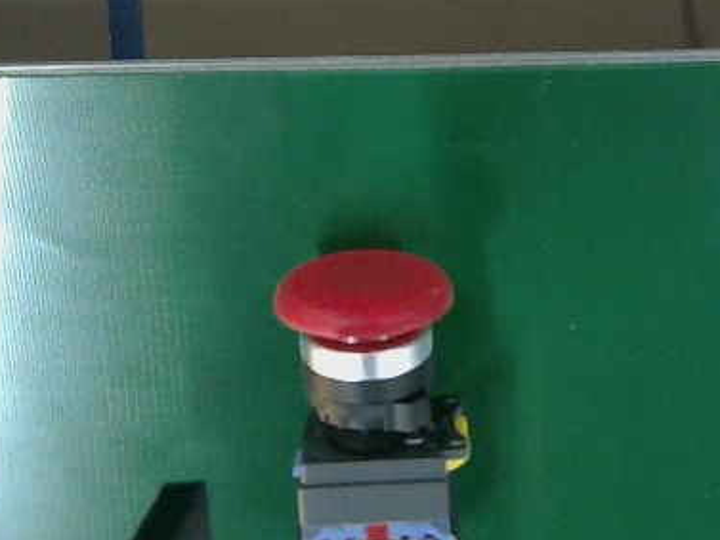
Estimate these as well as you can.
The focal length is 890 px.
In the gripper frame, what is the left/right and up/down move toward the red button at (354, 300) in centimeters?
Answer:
2.2 centimeters left / 2.9 centimeters up
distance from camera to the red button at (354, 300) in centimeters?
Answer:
roughly 18.6 centimeters
